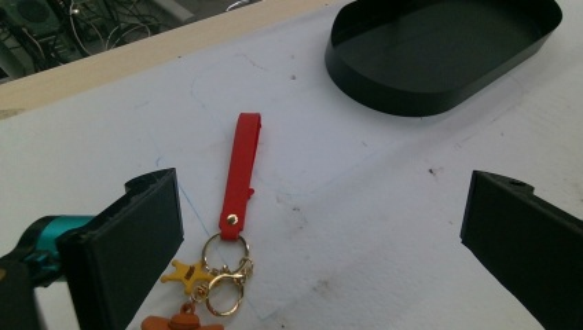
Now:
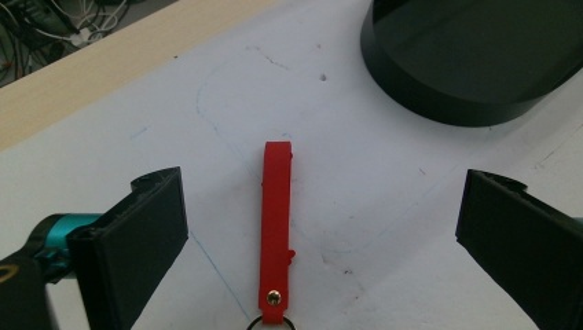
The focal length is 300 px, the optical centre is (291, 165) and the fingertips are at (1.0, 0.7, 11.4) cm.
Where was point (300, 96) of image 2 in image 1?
[273, 89]
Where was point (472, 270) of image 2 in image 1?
[398, 214]
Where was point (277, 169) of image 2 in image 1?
[246, 130]
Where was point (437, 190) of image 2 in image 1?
[375, 157]
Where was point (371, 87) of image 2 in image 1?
[330, 86]
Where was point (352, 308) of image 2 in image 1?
[296, 235]
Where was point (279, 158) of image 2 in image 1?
[249, 125]
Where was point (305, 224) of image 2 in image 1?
[266, 174]
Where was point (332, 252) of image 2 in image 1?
[284, 194]
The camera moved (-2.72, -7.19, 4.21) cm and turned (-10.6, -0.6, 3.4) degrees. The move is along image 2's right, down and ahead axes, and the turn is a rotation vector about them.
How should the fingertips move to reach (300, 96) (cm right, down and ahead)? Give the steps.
Match in image 1: (273, 89)
Lens distortion: small
Corrected for the turn = (273, 89) rotated by (10.6, 0.6, -3.4) degrees = (269, 28)
Disparity in y = 28 - 96 = -68 px
Pixels from centre = 28 - 165 = -137 px
Depth = (focal length * move down - pixels from centre * move ahead) / disparity = (300 * (-7.19) - (-137) * 4.21) / (-68) = (-2157 - (-576.77)) / (-68) = -1580.23 / (-68) = 23.2 cm
Right of the camera = (x - centre x) * depth / focal length = (300 - 291) * 23.2 / 300 = 0.7 cm
Down from the camera = (y - centre y) * depth / focal length = (96 - 165) * 23.2 / 300 = -5.3 cm
From the fingertips = (right, down, depth) - fingertips = (0.7, -5.3, 23.2) - (1.0, 0.7, 11.4) = (-0.3, -6.0, 11.8) cm
Between the fingers? no
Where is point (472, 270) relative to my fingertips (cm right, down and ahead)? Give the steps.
Match in image 1: (398, 214)
Lens distortion: small
Corrected for the turn = (398, 214) rotated by (10.6, 0.6, -3.4) degrees = (401, 152)
Disparity in y = 152 - 270 = -118 px
Pixels from centre = 152 - 165 = -13 px
Depth = (focal length * move down - pixels from centre * move ahead) / disparity = (300 * (-7.19) - (-13) * 4.21) / (-118) = (-2157 - (-54.73)) / (-118) = -2102.27 / (-118) = 17.8 cm
Right of the camera ~ 10.8 cm
Down from the camera ~ 6.4 cm
From the fingertips = (right, down, depth) - fingertips = (10.8, 6.4, 17.8) - (1.0, 0.7, 11.4) = (9.8, 5.7, 6.4) cm
Between the fingers? no
